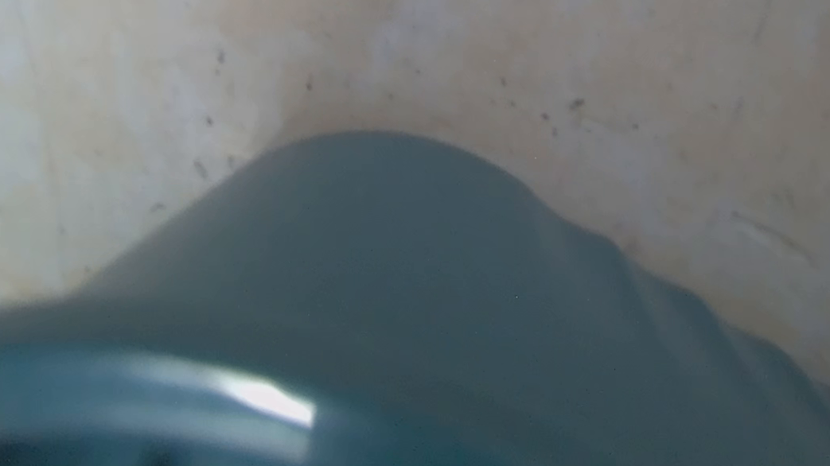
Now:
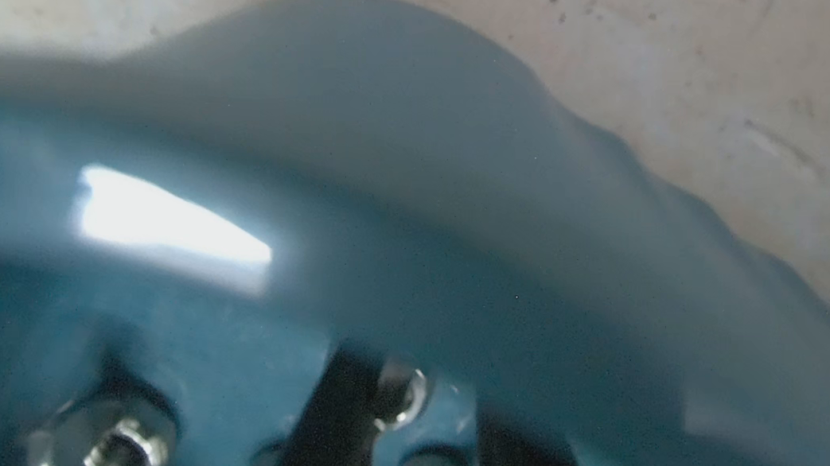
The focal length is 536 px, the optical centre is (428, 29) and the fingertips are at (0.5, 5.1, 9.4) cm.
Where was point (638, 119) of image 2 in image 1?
[633, 218]
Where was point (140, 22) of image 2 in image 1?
[185, 157]
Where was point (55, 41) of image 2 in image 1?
[112, 178]
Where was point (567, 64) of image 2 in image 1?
[563, 173]
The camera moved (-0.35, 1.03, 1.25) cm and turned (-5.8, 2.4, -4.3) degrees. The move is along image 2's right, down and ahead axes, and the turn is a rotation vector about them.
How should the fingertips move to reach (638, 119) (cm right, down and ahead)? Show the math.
In image 1: (633, 218)
Lens distortion: small, but non-square pixels can throw off triangulation
Depth ~ 8.6 cm
Right of the camera = (x - centre x) * depth / focal length = (638 - 428) * 8.6 / 536 = 3.4 cm
Down from the camera = (y - centre y) * depth / focal length = (119 - 29) * 8.6 / 536 = 1.4 cm
Offset = (right, down, depth) - fingertips = (3.4, 1.4, 8.6) - (0.5, 5.1, 9.4) = (2.9, -3.7, -0.8) cm
Between the fingers? no
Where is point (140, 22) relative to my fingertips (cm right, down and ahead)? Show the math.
In image 1: (185, 157)
Lens distortion: small, but non-square pixels can throw off triangulation
Depth ~ 9.2 cm
Right of the camera = (x - centre x) * depth / focal length = (140 - 428) * 9.2 / 536 = -4.9 cm
Down from the camera = (y - centre y) * depth / focal length = (22 - 29) * 9.2 / 536 = -0.1 cm
Offset = (right, down, depth) - fingertips = (-4.9, -0.1, 9.2) - (0.5, 5.1, 9.4) = (-5.4, -5.2, -0.2) cm
Between the fingers? no
